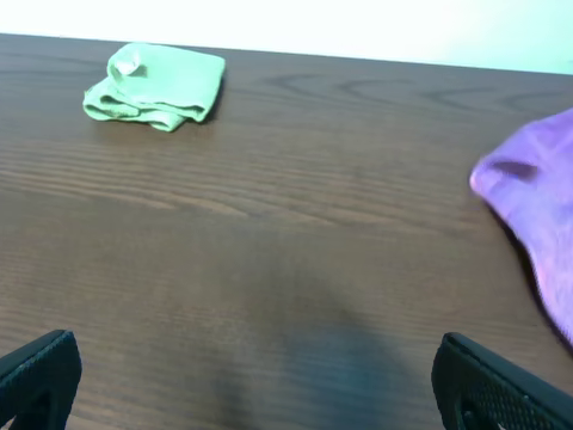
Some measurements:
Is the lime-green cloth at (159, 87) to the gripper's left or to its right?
Left.

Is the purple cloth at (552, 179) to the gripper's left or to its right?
Right.

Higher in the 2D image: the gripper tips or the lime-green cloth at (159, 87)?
The lime-green cloth at (159, 87).

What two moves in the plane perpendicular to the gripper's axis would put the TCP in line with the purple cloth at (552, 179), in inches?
10.3 inches right, then 1.9 inches down.

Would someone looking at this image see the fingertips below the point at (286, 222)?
Yes.

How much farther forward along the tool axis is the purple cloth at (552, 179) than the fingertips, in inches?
9.7 inches.

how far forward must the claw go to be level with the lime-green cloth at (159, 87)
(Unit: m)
0.372 metres.

